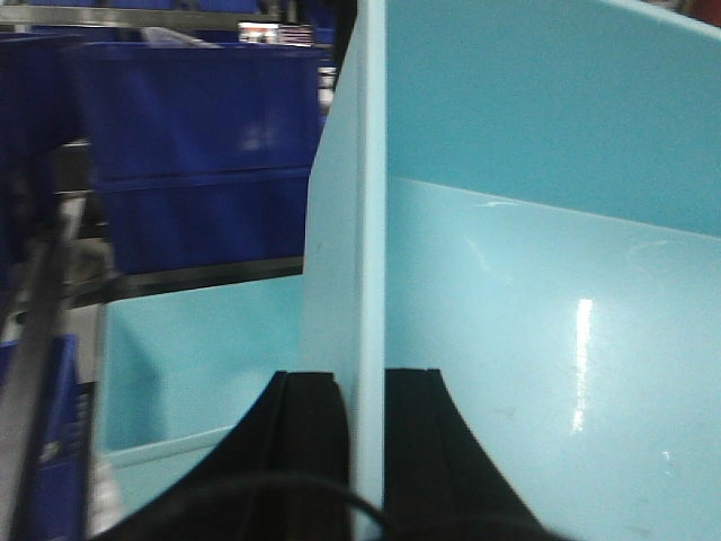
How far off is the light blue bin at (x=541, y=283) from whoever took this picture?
Approximately 23.3cm
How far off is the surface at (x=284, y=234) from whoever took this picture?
Approximately 86.9cm
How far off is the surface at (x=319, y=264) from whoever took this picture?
Approximately 20.0cm
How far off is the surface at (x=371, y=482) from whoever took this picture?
Approximately 8.1cm
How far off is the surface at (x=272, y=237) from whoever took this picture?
Approximately 86.7cm
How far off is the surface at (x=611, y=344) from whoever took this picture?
Approximately 23.1cm
